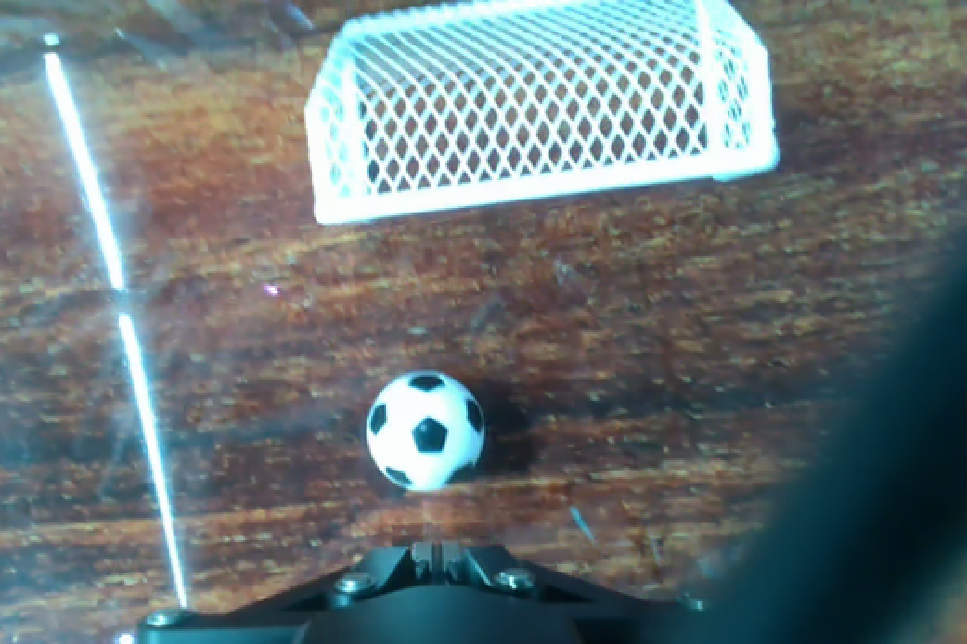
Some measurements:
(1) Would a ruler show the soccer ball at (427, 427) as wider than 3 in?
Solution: No
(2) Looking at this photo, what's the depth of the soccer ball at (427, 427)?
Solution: Approximately 24.8 cm
